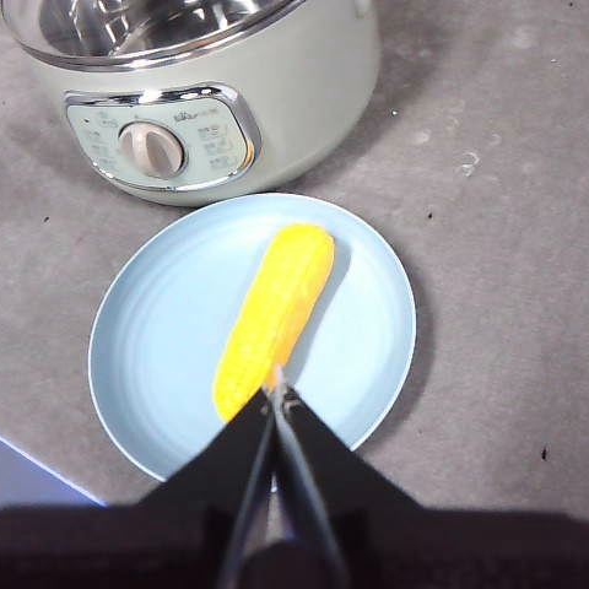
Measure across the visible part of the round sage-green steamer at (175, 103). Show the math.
Real span ≈ 21.0 cm
Edges: (52, 103), (367, 103)
Span in pixels = 367 - 52 = 315 px
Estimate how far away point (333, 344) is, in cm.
33.3
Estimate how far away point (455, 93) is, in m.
0.425
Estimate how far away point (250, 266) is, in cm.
37.5
